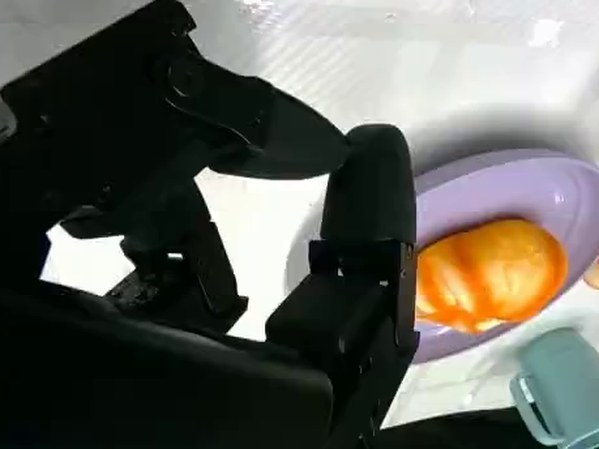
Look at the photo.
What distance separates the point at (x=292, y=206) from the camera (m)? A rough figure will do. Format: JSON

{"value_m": 0.25}

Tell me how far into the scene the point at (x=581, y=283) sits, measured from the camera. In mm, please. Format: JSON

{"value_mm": 397}

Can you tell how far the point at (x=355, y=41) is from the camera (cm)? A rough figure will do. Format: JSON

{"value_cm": 20}

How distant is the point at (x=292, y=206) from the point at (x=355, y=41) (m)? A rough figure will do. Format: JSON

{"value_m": 0.09}

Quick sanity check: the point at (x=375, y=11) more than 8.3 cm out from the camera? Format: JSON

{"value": true}

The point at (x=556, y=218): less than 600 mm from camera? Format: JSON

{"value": true}

